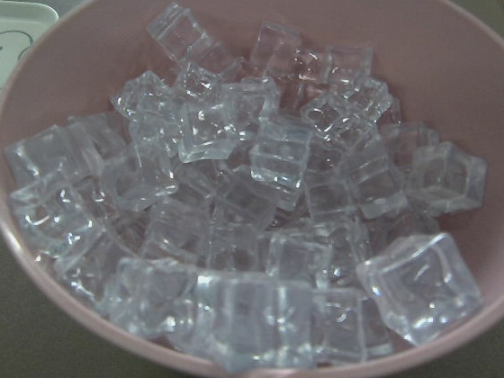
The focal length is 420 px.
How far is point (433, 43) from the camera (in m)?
0.200
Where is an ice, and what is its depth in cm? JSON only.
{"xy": [420, 283], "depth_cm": 12.0}
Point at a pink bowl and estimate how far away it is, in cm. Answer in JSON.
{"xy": [459, 80], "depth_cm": 19.2}
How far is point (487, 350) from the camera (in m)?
0.188
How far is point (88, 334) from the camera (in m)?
0.194
